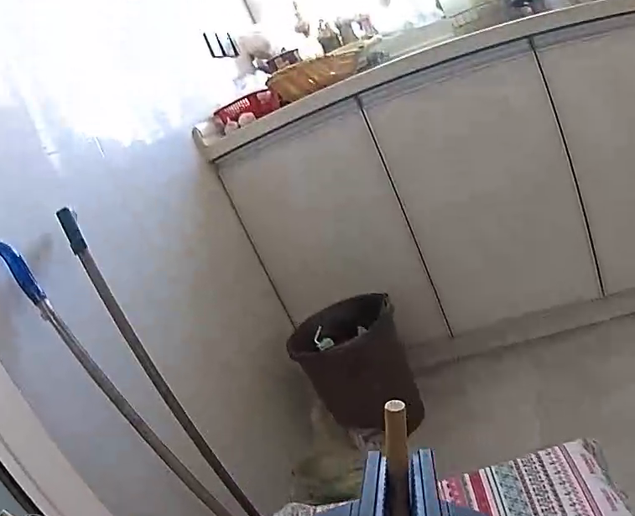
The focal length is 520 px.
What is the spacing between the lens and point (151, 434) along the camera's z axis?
694 millimetres

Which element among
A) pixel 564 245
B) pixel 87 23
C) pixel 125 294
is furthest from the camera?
pixel 564 245

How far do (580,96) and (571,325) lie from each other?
564mm

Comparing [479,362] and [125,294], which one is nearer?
[125,294]

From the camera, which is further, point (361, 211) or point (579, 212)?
point (361, 211)

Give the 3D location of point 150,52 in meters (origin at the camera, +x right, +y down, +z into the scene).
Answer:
(-0.416, -0.507, 1.151)

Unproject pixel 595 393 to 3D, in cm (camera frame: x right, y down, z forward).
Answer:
(58.0, 27.1, 94.2)

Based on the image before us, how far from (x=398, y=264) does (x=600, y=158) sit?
0.53 m

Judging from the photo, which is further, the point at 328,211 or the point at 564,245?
the point at 328,211

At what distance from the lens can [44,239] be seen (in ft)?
2.45

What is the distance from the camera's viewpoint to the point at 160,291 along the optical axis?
3.170 ft

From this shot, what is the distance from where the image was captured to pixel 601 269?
108.1cm

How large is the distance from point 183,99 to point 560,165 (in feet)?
2.96

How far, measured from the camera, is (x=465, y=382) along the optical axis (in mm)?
1211

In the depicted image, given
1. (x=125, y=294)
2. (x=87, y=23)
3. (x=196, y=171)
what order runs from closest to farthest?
(x=125, y=294) → (x=87, y=23) → (x=196, y=171)

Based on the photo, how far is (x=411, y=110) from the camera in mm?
1082

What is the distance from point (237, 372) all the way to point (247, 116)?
624mm

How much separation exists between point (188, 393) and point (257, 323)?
1.072 ft

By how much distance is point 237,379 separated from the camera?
108.8 cm

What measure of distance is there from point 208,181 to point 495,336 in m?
0.80

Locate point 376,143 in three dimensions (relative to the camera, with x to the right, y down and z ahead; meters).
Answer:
(0.124, -0.256, 1.132)

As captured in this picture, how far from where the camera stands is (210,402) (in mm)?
984

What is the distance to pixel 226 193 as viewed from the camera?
1.28m
